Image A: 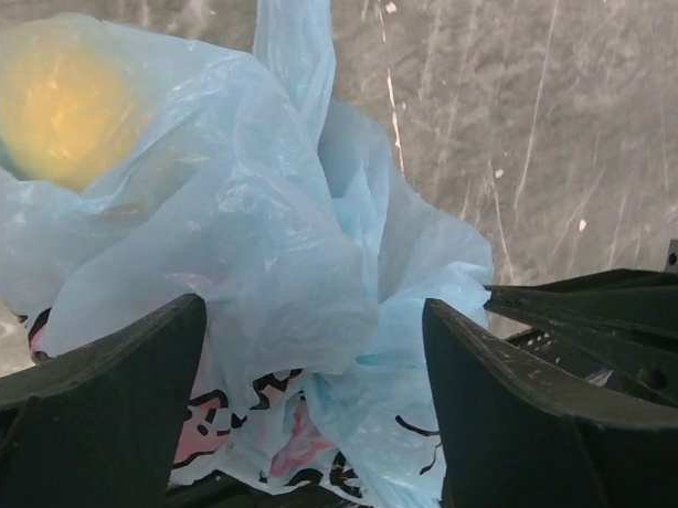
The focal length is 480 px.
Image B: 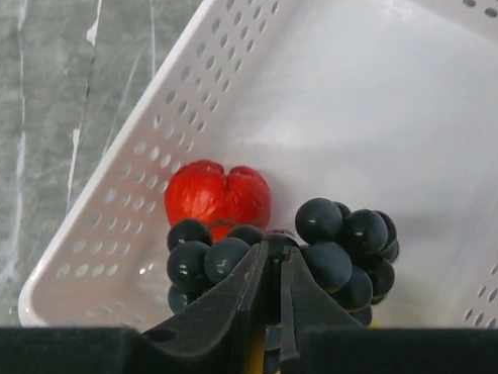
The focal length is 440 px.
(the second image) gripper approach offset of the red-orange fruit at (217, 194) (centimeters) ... 7.0
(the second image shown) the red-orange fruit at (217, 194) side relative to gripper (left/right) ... left
